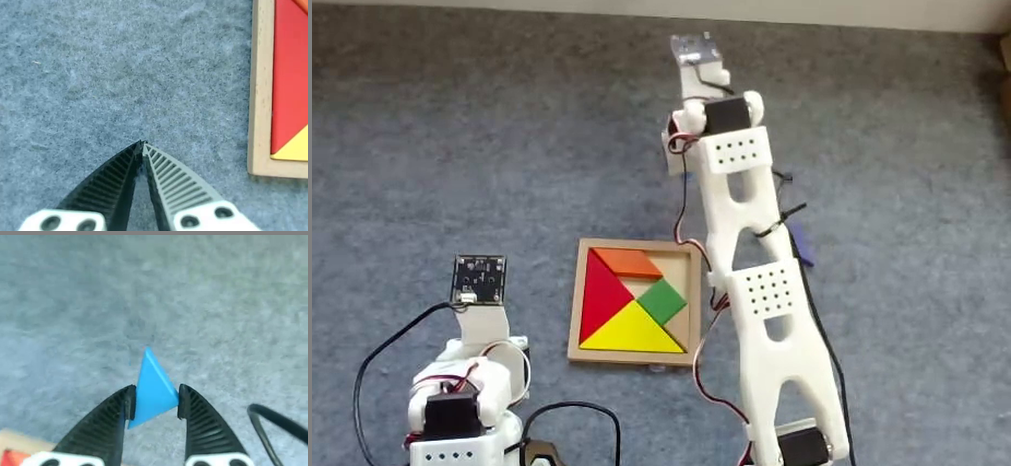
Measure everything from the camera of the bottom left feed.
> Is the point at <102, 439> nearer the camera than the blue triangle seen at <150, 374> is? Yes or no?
Yes
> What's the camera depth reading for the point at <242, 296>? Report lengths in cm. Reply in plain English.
The point at <242, 296> lies at roughly 16.2 cm from the camera.
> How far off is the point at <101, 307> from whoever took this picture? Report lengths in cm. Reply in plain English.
In camera coordinates, the point at <101, 307> has a depth of 16.3 cm.
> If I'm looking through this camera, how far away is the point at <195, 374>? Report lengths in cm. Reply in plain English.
The camera is separated from the point at <195, 374> by 16.7 cm.
